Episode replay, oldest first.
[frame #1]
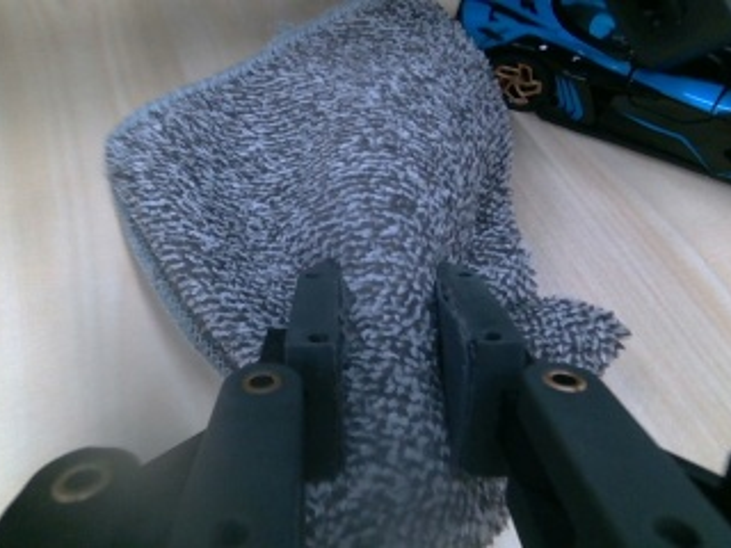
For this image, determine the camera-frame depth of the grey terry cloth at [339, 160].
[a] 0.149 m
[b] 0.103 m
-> b
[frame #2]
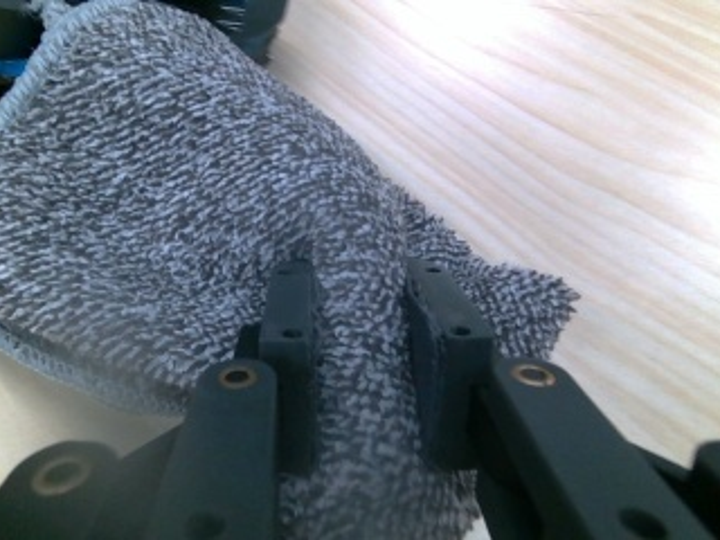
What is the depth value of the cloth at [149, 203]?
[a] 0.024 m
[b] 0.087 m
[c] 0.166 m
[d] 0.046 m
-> b
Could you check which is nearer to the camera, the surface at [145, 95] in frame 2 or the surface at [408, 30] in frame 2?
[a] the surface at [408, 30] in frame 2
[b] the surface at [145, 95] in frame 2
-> b
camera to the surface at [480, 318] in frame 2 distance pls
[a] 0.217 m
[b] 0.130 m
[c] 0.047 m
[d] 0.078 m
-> d
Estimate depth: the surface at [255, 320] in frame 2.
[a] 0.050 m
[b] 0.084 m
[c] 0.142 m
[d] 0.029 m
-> b
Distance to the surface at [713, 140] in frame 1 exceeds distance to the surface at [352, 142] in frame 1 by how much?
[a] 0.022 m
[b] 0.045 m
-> b
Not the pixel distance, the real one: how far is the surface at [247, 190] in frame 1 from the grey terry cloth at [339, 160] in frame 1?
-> 0.022 m
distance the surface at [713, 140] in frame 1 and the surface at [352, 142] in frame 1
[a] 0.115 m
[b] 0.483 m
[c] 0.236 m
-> a
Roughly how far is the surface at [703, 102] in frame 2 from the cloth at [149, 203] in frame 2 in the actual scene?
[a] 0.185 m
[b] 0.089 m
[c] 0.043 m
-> a
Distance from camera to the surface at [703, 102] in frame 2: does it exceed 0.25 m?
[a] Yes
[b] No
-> b
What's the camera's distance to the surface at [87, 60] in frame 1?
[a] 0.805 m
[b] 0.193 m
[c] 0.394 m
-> b
